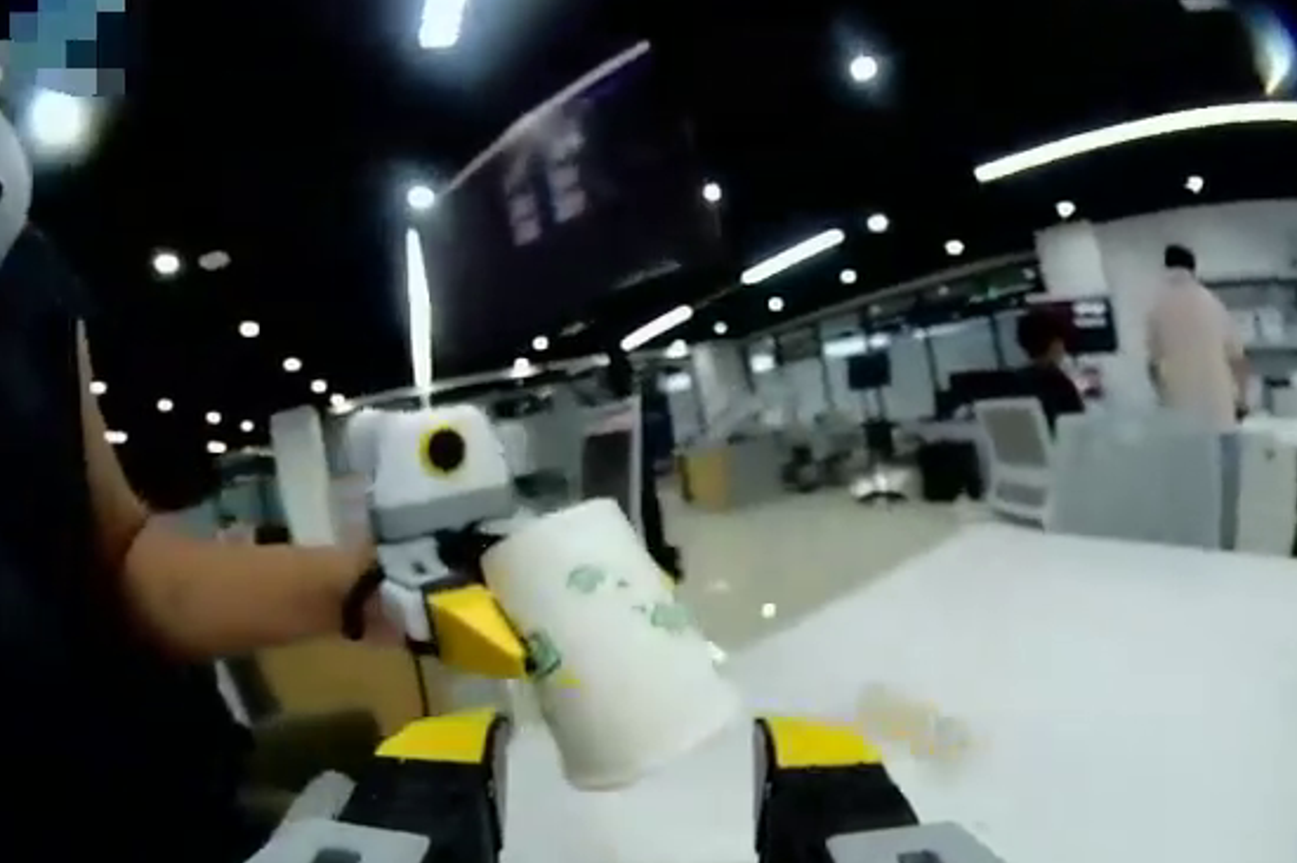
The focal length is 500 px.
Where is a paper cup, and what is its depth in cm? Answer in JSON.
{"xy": [633, 692], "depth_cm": 13.6}
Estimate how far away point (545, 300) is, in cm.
66.3
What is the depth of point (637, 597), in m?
0.15
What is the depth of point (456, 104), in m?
1.75
